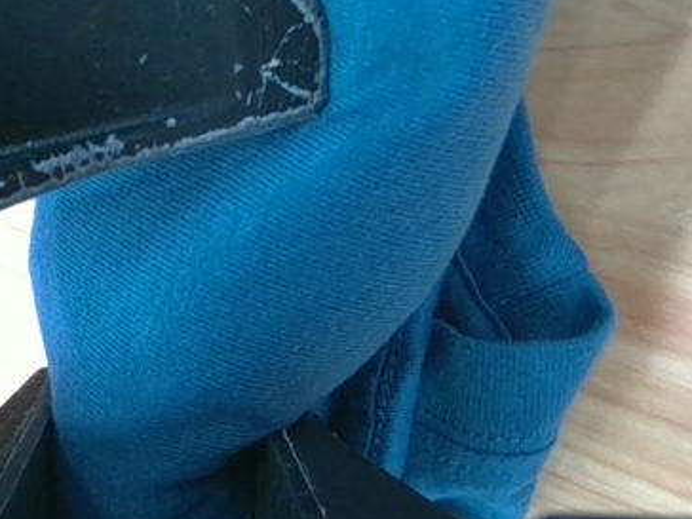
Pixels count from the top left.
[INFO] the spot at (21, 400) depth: 11.7 cm
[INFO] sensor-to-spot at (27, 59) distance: 7.1 cm
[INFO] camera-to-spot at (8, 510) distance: 8.3 cm
